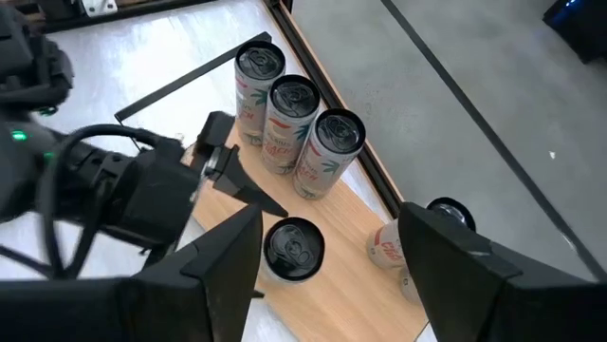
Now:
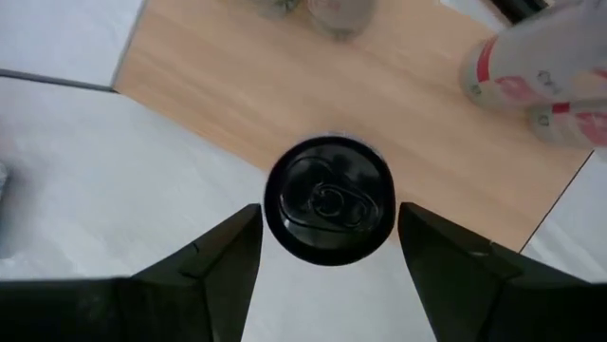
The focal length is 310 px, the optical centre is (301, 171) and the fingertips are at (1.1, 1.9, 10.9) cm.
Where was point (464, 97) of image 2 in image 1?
[366, 256]
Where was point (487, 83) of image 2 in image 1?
[378, 246]
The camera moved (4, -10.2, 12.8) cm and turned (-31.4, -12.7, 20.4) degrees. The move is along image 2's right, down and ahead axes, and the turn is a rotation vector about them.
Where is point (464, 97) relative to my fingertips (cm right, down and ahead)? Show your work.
In image 1: (366, 256)
Lens distortion: small
Without the rotation = (366, 256) rotated by (31.4, 12.7, -20.4) degrees = (442, 39)
Parallax in y = 39 - 97 = -58 px
Pixels from centre = 39 - 171 = -132 px
Depth = (focal length * move down - pixels from centre * move ahead) / parallax = (310 * (-10.2) - (-132) * 12.8) / (-58) = (-3162 - (-1689.6)) / (-58) = -1472.4 / (-58) = 25.4 cm
Right of the camera = (x - centre x) * depth / focal length = (464 - 301) * 25.4 / 310 = 13.4 cm
Down from the camera = (y - centre y) * depth / focal length = (97 - 171) * 25.4 / 310 = -6.1 cm
From the fingertips = (right, down, depth) - fingertips = (13.4, -6.1, 25.4) - (1.1, 1.9, 10.9) = (12.3, -8.0, 14.5) cm
Between the fingers? no
